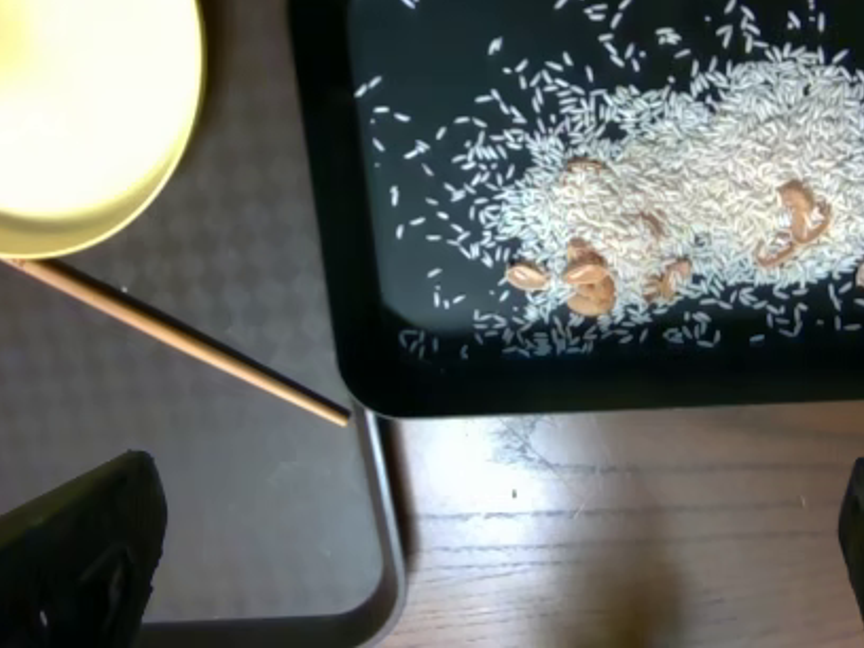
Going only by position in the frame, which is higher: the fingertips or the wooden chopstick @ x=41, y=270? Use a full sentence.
In the frame, the wooden chopstick @ x=41, y=270 appears higher than the fingertips.

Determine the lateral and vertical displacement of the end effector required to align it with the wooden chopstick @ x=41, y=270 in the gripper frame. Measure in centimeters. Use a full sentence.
In the tool frame, pointing the fingers straight at the wooden chopstick @ x=41, y=270 calls for a shift of 21.6 centimeters left and 6.6 centimeters down.

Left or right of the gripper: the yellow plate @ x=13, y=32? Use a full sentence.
Relative to the gripper, the yellow plate @ x=13, y=32 is on the left.

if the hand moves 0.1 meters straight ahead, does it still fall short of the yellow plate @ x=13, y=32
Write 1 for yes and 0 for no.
1

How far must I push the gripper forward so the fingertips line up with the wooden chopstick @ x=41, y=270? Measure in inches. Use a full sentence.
Ignoring sideways offset, the wooden chopstick @ x=41, y=270 is ahead of the fingertips along the gripper's pointing direction by 8.6 inches.

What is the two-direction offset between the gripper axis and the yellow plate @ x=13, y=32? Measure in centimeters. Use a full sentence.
Aligning the claw with the yellow plate @ x=13, y=32 in the tool frame takes 21.2 centimeters left and 3.9 centimeters up.

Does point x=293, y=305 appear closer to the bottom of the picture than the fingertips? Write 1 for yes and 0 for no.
0.

